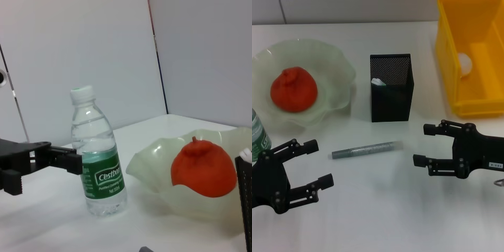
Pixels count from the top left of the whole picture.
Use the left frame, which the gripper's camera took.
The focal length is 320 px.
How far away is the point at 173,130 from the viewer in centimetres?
77.8

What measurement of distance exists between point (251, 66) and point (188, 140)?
0.682 feet

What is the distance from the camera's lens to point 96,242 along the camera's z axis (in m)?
0.38

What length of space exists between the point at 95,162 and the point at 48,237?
115 millimetres

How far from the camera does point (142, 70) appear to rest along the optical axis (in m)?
0.89

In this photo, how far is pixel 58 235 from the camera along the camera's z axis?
1.359 ft

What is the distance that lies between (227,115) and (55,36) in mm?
452

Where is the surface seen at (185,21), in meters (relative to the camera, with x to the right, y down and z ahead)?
(0.138, -0.246, 0.756)

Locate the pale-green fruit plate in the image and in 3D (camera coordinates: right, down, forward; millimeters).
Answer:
(155, 163), at (46, 59, 499)

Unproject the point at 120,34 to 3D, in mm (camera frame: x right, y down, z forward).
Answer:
(-15, -245, 851)

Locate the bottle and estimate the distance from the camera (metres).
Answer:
(100, 168), 0.420 metres

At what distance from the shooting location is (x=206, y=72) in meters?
0.74

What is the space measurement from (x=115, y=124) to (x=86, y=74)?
161 millimetres

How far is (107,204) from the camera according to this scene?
43.2 cm

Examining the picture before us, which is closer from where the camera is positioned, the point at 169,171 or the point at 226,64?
the point at 169,171

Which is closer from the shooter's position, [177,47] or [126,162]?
[126,162]

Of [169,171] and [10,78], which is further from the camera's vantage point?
[10,78]

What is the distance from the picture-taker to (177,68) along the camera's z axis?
83.5cm

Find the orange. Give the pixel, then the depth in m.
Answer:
(204,168), 0.425 m

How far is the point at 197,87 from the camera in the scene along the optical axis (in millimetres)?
786
